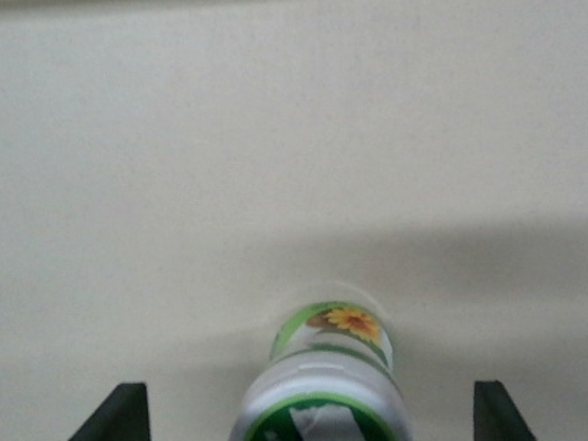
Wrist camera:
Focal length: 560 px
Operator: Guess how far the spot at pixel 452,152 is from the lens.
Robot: 22.3 centimetres
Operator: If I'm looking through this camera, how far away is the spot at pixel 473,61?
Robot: 21.7 centimetres
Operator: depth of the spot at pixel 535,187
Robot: 22.1 centimetres
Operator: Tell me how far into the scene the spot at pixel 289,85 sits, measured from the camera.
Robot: 22.6 centimetres
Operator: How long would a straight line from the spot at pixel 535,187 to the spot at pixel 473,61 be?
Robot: 5.8 centimetres
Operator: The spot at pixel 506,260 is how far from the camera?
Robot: 22.6 centimetres
